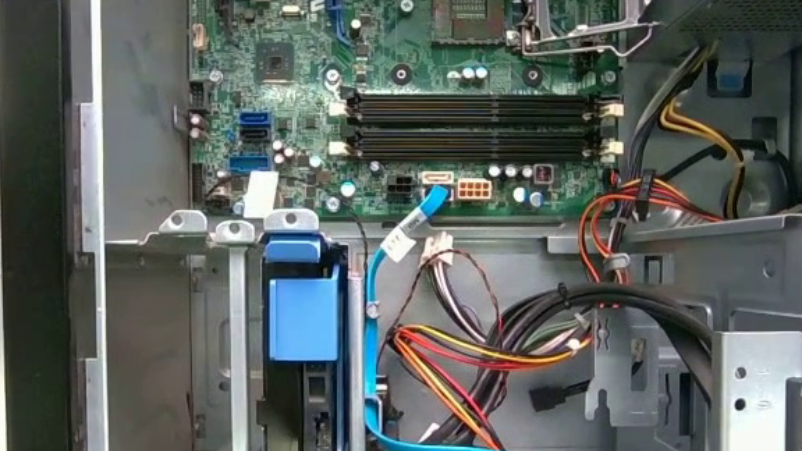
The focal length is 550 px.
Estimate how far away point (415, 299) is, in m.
0.325
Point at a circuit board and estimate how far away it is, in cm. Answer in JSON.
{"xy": [411, 17], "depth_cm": 31.1}
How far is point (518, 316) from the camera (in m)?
0.285
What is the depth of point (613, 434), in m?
0.334
